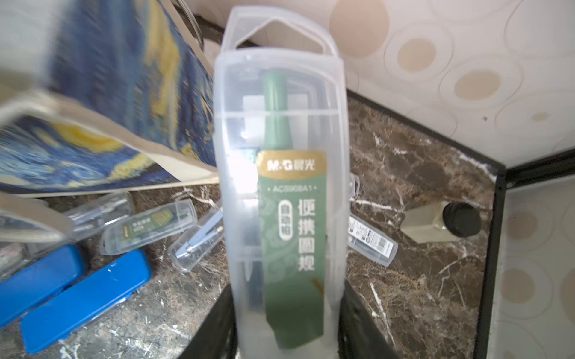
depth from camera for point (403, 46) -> 34 centimetres
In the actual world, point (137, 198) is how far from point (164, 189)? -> 4 centimetres
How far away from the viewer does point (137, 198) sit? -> 33 centimetres
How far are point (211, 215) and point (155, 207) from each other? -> 10 centimetres
